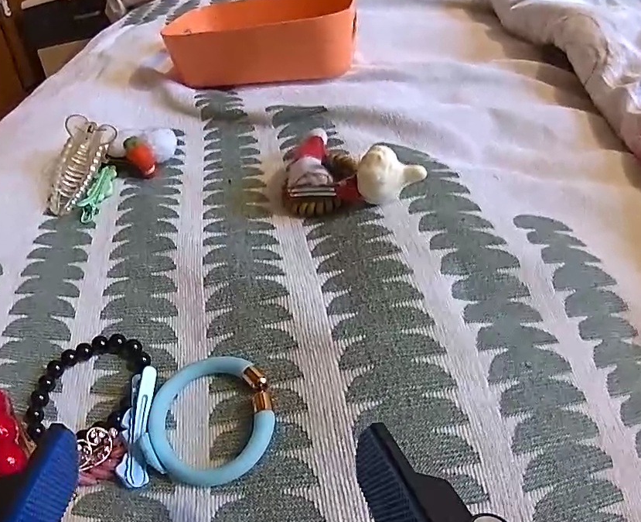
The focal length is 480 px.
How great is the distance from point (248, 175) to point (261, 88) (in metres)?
0.15

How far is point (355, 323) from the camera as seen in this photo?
0.22 metres

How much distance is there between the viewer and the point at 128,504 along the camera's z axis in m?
0.17

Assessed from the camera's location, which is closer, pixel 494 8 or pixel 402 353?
pixel 402 353

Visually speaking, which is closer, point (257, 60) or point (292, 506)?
point (292, 506)

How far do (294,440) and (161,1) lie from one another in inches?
36.35

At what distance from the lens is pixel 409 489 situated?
0.285 ft

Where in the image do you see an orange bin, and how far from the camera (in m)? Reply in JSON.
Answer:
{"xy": [260, 41], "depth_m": 0.419}

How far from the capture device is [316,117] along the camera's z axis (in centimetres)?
38.0

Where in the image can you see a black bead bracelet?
[69, 356]

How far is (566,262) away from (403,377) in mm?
130

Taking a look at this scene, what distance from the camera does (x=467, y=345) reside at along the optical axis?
209 millimetres

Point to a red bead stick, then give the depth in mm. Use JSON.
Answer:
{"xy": [0, 431], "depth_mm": 174}

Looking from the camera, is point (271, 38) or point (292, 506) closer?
point (292, 506)

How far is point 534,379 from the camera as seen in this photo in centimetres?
19.9

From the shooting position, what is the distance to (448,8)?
700mm

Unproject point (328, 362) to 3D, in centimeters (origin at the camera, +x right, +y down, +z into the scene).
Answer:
(0.4, 4.5, 21.2)

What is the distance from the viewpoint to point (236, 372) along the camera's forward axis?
0.21 m

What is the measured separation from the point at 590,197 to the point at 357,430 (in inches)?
9.80

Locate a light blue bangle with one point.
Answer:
(210, 472)

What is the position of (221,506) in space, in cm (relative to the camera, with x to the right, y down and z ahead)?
(-3.7, 9.9, 17.2)
